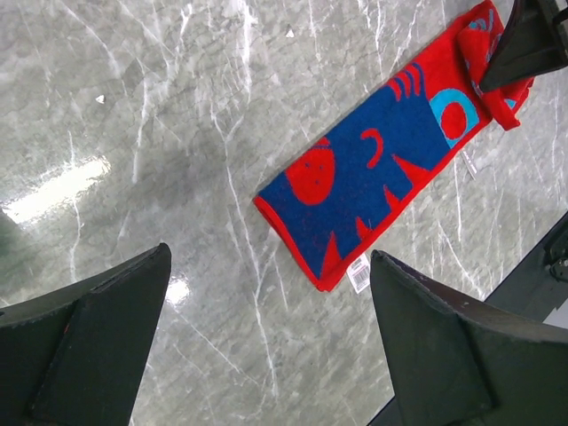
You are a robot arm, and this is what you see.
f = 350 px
camera range gap the surface at <194, 143> over the surface at <155, 310>	6.3 in
the surface at <233, 215> depth estimate	12.4 in
estimated depth of the surface at <276, 95>	12.7 in
sensor-to-surface at <184, 85> distance	11.3 in
the surface at <423, 30> depth	15.5 in
